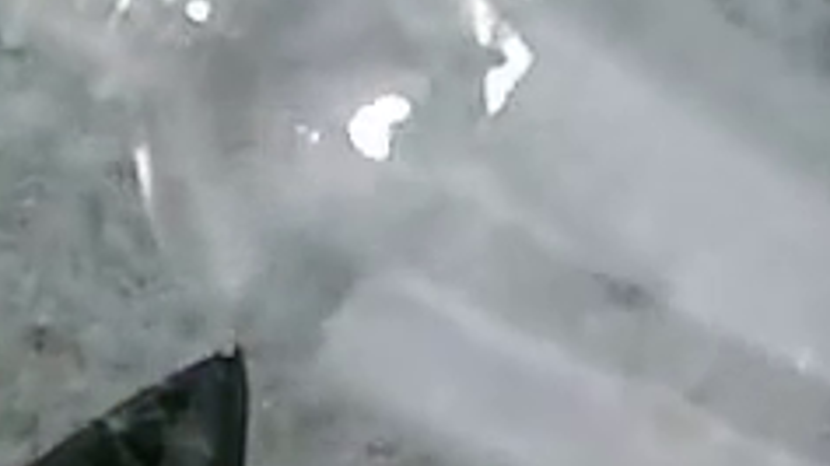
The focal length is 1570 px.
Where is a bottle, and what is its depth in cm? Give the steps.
Pixel: (464, 159)
Edges: (467, 455), (710, 5)
Span in the image = sqrt((710 - 467)**2 + (455 - 5)**2) = 511 px
Physical span ~ 5.4 cm
Distance from the camera = focal length * physical span / span in the image = 1570 * 5.4 / 511 = 16.6 cm
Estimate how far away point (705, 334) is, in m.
0.162
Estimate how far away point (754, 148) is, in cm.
15.5
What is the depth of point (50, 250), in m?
0.155
